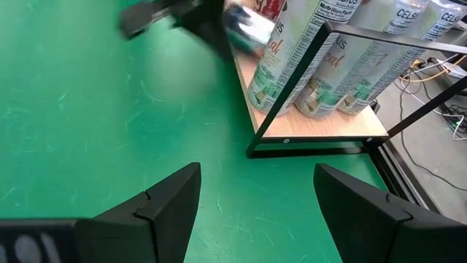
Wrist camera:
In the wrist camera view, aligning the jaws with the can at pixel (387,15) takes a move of 113 millimetres right and 78 millimetres up.
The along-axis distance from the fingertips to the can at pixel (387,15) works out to 118 millimetres.
